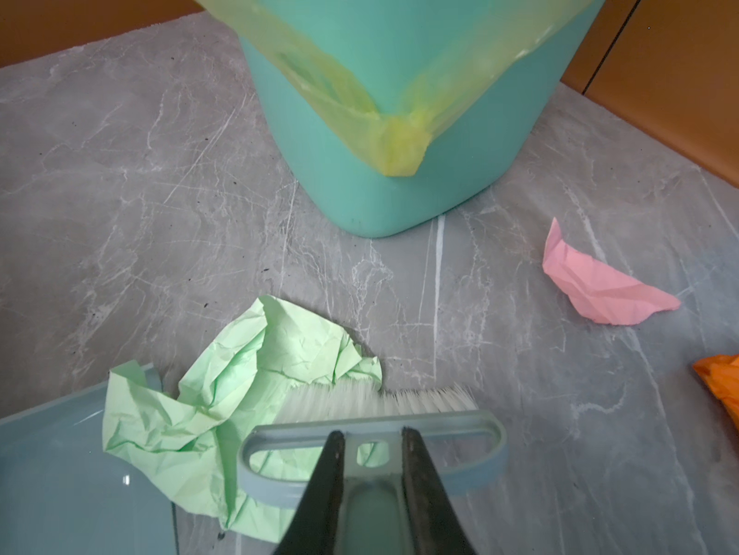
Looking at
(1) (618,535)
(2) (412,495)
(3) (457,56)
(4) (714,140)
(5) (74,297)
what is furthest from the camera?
(4) (714,140)

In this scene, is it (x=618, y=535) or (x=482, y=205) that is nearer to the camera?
(x=618, y=535)

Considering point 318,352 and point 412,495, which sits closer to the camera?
point 412,495

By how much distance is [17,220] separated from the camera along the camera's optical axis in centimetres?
23.8

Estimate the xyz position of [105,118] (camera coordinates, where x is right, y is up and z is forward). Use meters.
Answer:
(-0.249, 0.141, 0.293)

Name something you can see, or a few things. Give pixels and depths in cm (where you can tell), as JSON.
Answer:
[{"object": "brush", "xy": [449, 426]}, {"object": "pale green scrap", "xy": [228, 409], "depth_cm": 16.9}]

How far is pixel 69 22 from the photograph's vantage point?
1.162 ft

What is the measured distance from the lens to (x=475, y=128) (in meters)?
0.170

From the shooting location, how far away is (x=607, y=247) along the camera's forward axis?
237 mm

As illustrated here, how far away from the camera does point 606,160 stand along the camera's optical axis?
28.3 cm

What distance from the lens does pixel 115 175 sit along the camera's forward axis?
0.261m

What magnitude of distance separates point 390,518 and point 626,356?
0.686ft

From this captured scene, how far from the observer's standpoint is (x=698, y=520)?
161 mm

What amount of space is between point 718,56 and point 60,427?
0.551 metres

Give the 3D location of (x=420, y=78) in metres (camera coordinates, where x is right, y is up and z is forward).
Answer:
(0.020, 0.072, 0.118)

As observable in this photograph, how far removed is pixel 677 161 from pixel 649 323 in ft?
0.593

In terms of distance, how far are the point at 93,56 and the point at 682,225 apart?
59.9 centimetres

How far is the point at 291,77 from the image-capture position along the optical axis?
4.65 inches
